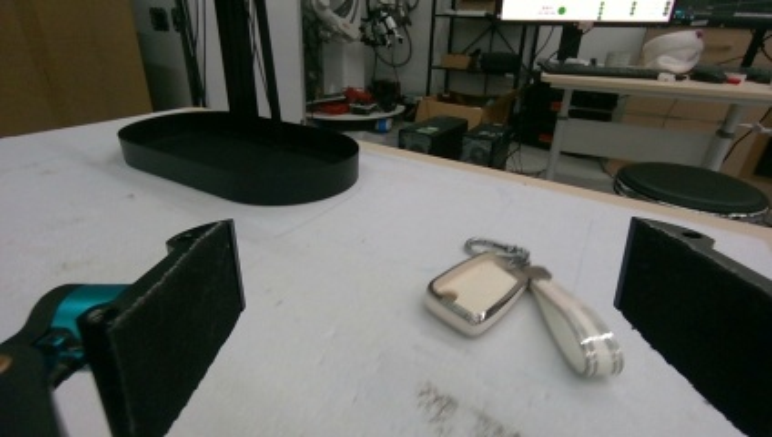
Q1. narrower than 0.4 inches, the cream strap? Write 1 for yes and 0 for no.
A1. 0

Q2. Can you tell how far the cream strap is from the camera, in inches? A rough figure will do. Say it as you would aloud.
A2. seven inches

